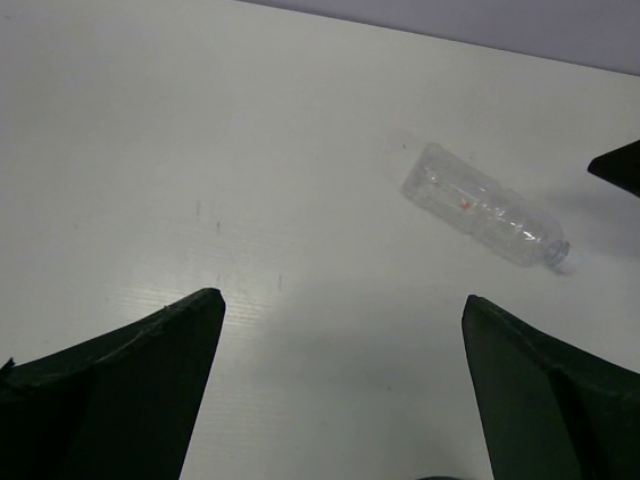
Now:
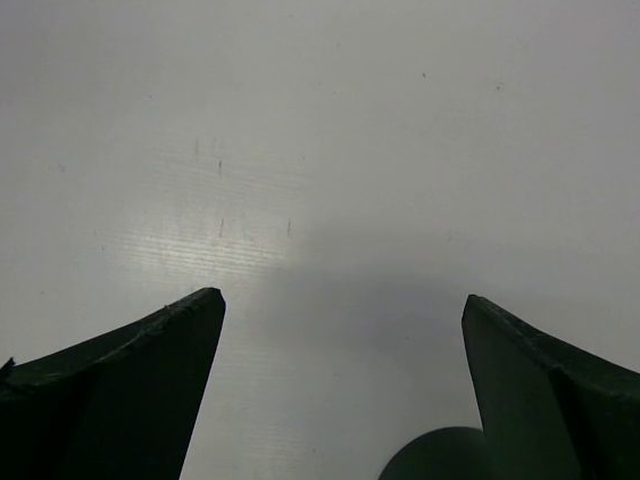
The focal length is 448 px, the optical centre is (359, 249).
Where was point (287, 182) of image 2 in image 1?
[278, 240]
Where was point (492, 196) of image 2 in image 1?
[468, 253]
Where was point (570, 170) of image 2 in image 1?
[538, 229]
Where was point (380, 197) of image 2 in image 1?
[364, 254]
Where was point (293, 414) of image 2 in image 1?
[280, 463]
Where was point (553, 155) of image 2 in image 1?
[522, 216]
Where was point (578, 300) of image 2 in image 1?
hidden
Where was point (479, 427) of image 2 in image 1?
[460, 476]
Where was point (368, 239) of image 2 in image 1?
[353, 293]
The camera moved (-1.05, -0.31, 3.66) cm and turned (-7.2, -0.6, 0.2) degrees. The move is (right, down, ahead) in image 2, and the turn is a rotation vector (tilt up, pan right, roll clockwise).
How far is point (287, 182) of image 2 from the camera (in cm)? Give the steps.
Same point in image 1: (278, 240)
Lens distortion: small
Corrected for the turn = (278, 240) rotated by (7.2, 0.6, -0.2) degrees = (282, 184)
Disparity in x = 282 - 287 = -5 px, too small to triangulate
Depth ≈ 43.5 cm
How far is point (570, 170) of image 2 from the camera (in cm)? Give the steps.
Same point in image 1: (538, 229)
Lens distortion: small
Corrected for the turn = (538, 229) rotated by (7.2, 0.6, -0.2) degrees = (546, 171)
Disparity in x = 546 - 570 = -24 px
Pixels from centre = 546 - 359 = 187 px
Depth = (focal length · move right - pixels from centre · move ahead) / disparity = (448 · (-1.05) - 187 · 3.66) / (-24) = (-470.4 - 684.42) / (-24) = -1154.82 / (-24) = 48.1 cm
